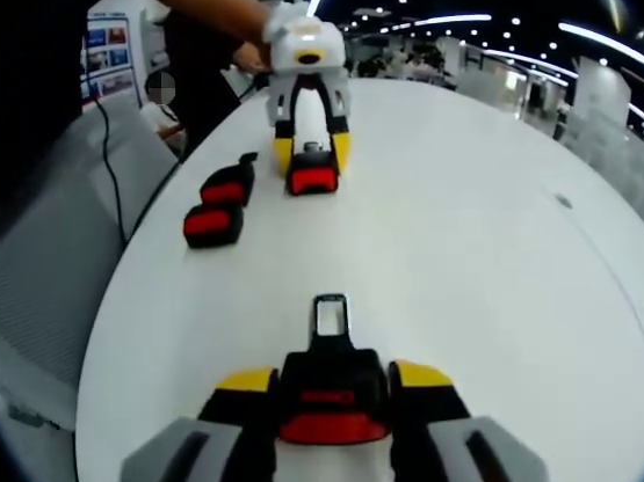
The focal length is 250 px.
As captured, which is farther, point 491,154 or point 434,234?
point 491,154

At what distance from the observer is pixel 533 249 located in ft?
0.58

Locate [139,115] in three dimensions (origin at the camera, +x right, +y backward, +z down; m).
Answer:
(-0.317, -0.299, -0.229)

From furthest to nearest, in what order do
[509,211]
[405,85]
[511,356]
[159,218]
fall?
[405,85]
[159,218]
[509,211]
[511,356]

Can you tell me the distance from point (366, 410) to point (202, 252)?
18.2cm

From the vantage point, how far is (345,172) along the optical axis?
11.34 inches

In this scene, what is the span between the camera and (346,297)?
15.3 cm

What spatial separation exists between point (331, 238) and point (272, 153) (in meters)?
0.22

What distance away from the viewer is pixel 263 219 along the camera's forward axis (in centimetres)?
22.6

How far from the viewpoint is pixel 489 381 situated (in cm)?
10.2

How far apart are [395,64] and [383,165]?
5429 millimetres

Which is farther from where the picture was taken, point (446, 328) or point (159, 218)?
point (159, 218)

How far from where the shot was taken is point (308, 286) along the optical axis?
0.17m

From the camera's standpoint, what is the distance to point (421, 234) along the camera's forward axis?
0.20 m

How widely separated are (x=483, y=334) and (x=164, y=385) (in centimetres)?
20.9

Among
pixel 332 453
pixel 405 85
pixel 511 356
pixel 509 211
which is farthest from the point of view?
pixel 405 85

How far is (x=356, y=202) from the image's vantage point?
238 mm

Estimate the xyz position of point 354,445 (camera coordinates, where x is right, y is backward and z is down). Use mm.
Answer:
(16, -89, 101)

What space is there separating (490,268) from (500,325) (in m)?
0.05

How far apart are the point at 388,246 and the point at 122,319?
0.762 feet

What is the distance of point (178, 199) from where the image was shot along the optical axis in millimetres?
279

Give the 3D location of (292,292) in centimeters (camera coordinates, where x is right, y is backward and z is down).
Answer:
(-2.0, -16.3, 3.5)

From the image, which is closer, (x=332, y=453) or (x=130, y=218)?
(x=332, y=453)
